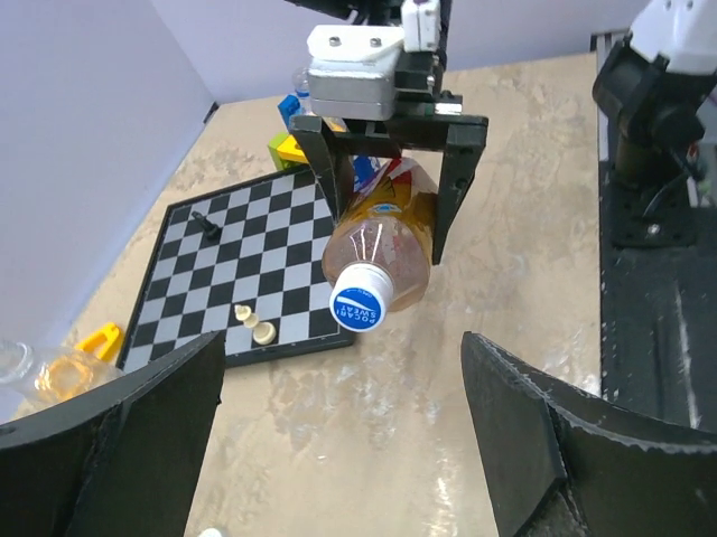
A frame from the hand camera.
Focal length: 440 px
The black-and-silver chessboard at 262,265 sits 42.9 cm from the gripper's fingertips.
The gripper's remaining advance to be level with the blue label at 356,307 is 5.1 cm.
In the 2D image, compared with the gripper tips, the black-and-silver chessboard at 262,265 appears higher.
